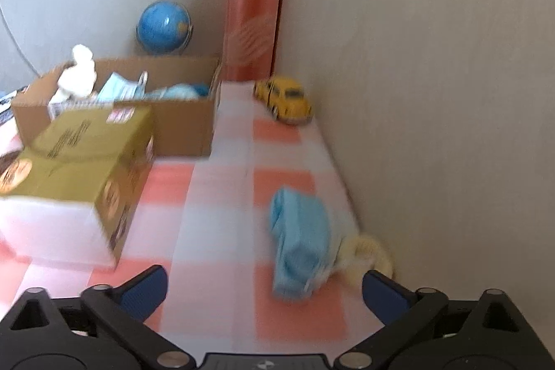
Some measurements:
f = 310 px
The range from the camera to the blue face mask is 17.5 cm.
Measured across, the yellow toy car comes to 5.4 cm.
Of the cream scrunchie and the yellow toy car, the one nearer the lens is the cream scrunchie.
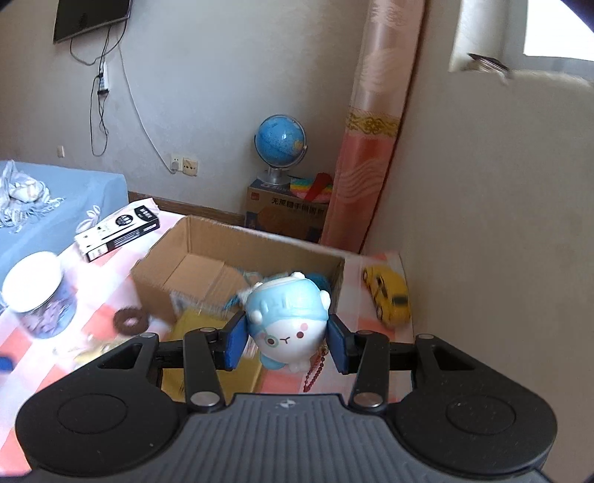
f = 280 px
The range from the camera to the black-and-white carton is 40.8 cm.
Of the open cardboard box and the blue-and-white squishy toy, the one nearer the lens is the blue-and-white squishy toy.
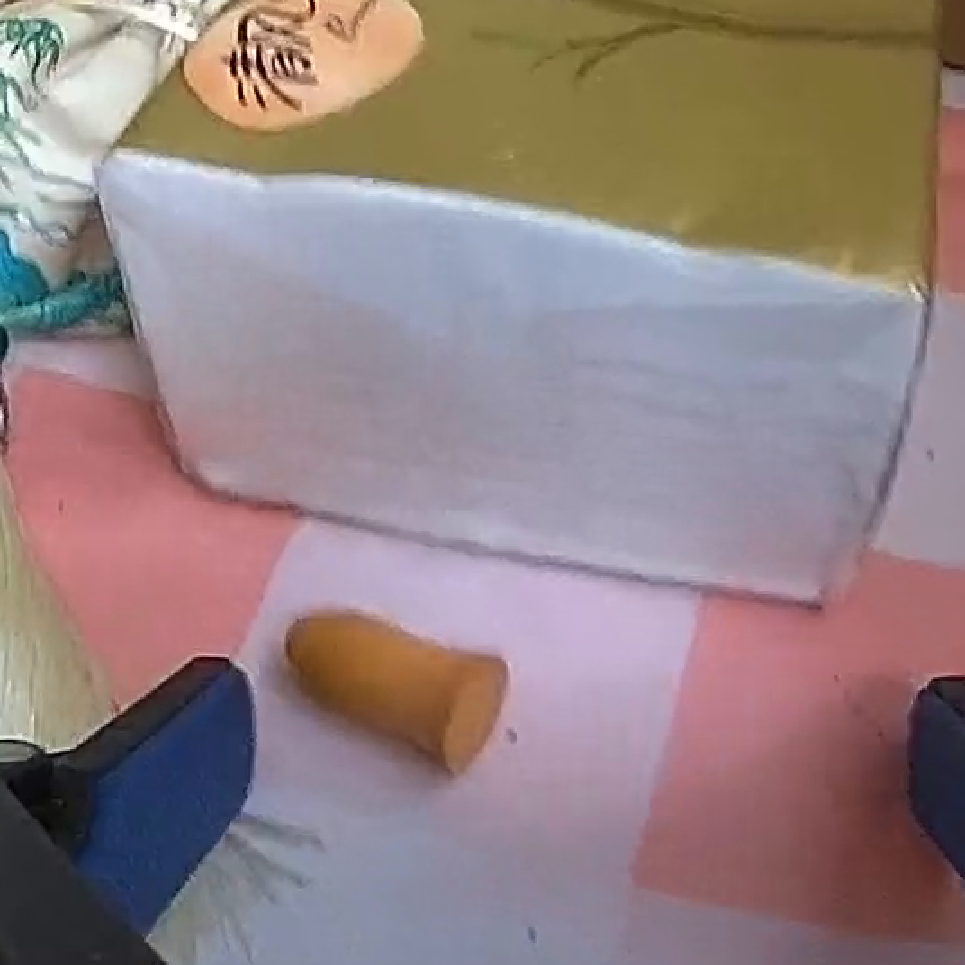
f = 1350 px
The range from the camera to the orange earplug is 15.3 cm.
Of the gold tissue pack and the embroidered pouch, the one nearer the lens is the gold tissue pack.
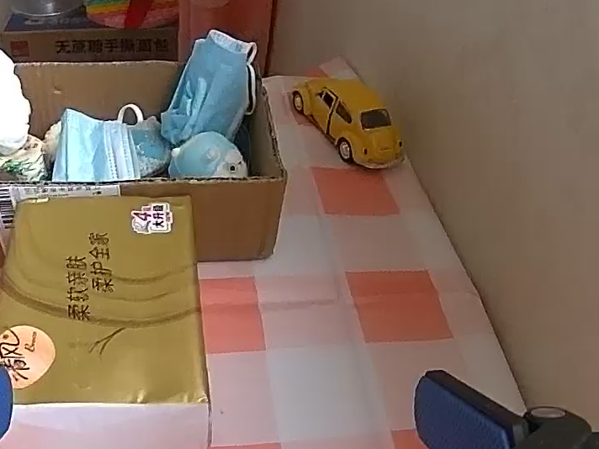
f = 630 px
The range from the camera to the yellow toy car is 45.9 cm.
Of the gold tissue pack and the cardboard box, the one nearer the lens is the gold tissue pack.
